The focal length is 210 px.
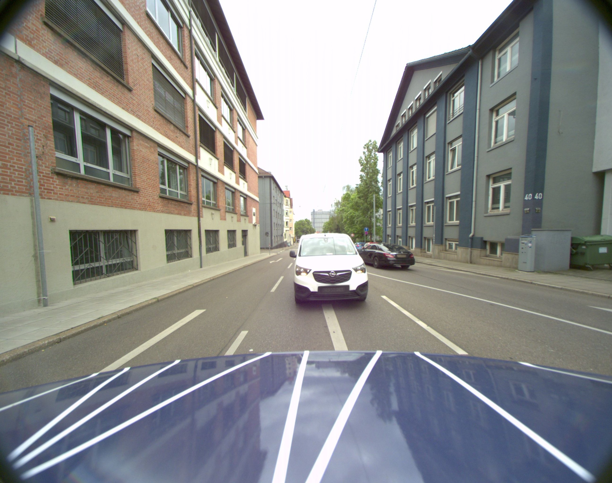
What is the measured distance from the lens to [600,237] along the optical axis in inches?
381

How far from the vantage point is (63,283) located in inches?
224

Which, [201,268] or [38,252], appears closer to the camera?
[38,252]

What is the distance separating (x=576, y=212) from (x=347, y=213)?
38179mm

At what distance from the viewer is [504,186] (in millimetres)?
11677

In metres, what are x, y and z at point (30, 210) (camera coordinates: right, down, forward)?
(-6.44, -0.79, 5.00)

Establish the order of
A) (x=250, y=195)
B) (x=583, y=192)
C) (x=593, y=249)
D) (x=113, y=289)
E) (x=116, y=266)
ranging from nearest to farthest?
(x=113, y=289) < (x=116, y=266) < (x=593, y=249) < (x=583, y=192) < (x=250, y=195)

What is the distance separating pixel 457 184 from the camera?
49.2 feet

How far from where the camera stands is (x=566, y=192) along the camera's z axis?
32.3 feet

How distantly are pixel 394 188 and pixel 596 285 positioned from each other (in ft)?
65.1

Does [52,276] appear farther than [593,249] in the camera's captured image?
No

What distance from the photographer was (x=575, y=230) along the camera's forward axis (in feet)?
32.9

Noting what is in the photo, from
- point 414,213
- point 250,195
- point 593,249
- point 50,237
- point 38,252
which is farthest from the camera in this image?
point 250,195

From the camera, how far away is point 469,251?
535 inches

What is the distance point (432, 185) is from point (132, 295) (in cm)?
2045

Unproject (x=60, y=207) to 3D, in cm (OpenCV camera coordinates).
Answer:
(-649, -96, 565)

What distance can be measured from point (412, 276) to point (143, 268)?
11368 mm

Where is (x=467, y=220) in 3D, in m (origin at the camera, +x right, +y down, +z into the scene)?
(10.36, -1.51, 13.93)

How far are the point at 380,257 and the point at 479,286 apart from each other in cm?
438

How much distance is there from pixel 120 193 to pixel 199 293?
4.45 m

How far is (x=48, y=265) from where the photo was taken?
17.6 ft

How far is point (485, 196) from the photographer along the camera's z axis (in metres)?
12.6

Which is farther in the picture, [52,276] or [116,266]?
[116,266]
